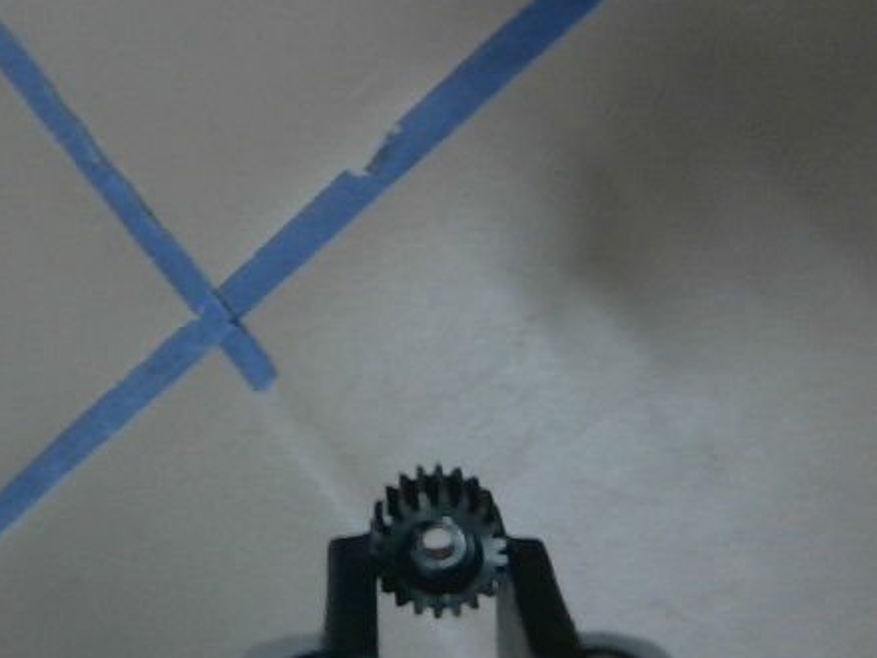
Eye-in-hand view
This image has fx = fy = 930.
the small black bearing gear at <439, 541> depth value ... 15.3 centimetres
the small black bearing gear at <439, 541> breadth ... 2.1 centimetres
